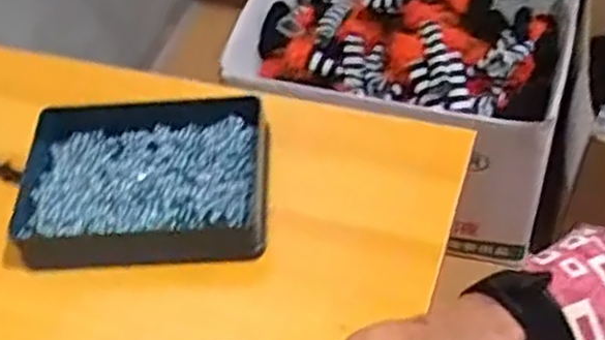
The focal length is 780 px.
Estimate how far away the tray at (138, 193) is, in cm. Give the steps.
Edges: (18, 190), (267, 176)
Physical size ~ 15.7 cm
Apparent size = sqrt((267 - 18)**2 + (190 - 176)**2) = 249 px
Depth = focal length * physical size / apparent size = 780 * 15.7 / 249 = 49.2 cm
